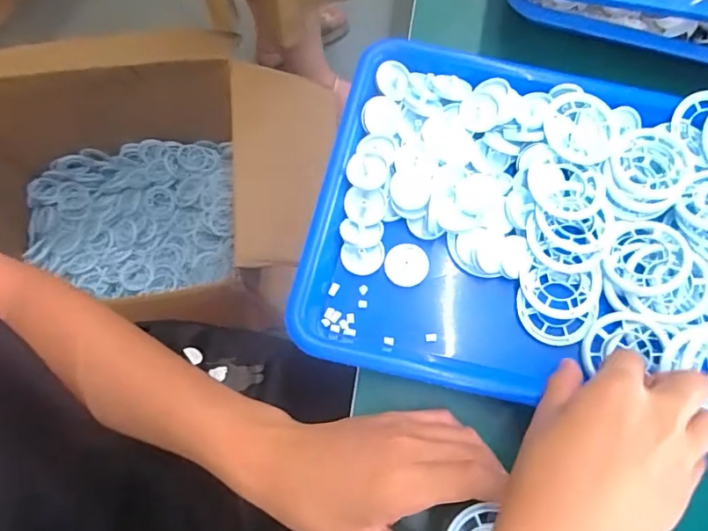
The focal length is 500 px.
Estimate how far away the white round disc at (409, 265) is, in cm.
36.8
